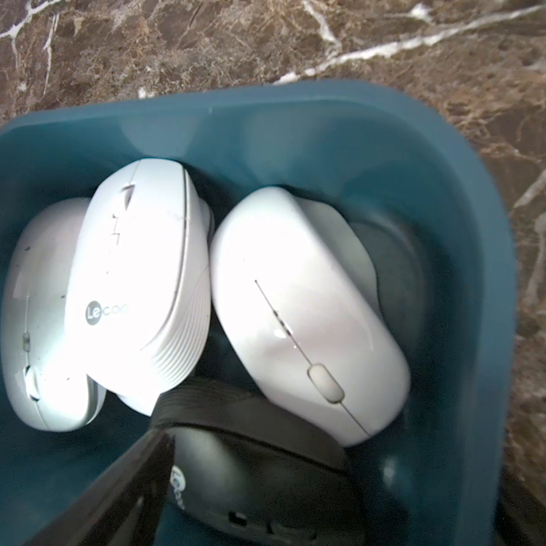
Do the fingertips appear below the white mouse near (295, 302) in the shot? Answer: Yes.
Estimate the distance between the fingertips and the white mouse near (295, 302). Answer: Roughly 4.3 cm.
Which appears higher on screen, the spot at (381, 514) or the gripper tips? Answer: The gripper tips.
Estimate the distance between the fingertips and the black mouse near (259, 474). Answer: Roughly 1.7 cm.
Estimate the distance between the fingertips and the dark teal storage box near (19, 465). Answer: Roughly 15.2 cm.
